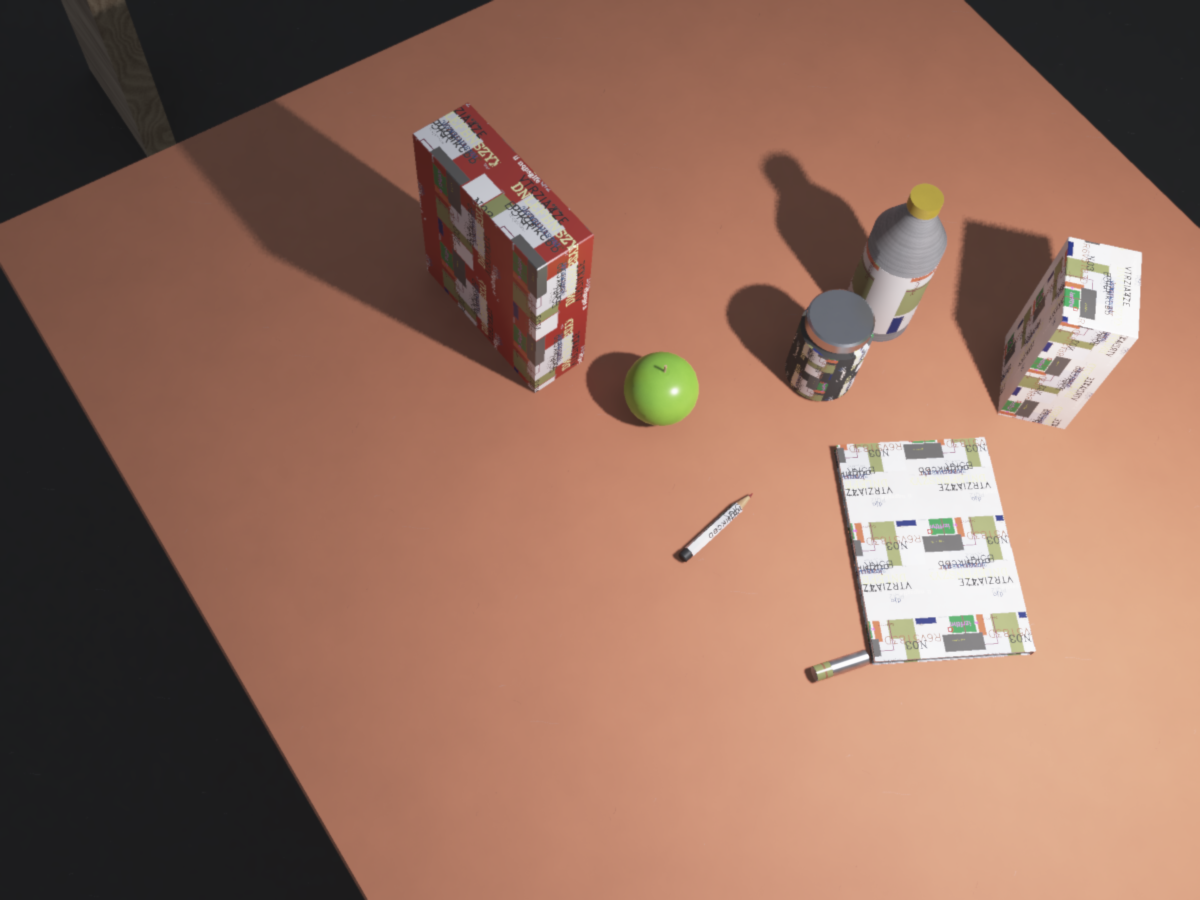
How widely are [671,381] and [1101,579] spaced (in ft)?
1.430

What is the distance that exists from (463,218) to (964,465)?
52.1 centimetres

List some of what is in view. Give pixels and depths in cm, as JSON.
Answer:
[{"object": "pencil", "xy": [713, 529], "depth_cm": 119.9}, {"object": "bottle", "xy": [901, 260], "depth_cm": 119.2}]

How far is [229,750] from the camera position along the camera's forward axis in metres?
1.800

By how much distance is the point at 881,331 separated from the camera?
4.244ft

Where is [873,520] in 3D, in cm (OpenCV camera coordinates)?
(25.2, 6.5, 121.1)

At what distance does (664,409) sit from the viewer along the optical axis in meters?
1.208

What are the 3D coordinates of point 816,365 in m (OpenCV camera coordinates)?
(0.201, -0.078, 1.218)

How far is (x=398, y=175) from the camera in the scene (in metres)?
1.370

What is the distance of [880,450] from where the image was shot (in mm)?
1244

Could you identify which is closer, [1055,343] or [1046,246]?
[1055,343]

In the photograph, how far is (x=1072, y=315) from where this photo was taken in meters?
1.131

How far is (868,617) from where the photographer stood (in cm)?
116.8

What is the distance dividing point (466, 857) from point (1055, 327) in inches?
26.53

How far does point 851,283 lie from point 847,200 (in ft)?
0.471

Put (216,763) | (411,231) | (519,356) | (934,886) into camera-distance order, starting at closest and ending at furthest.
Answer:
(934,886) < (519,356) < (411,231) < (216,763)

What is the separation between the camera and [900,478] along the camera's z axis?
4.041 ft

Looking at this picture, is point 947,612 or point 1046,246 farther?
point 1046,246
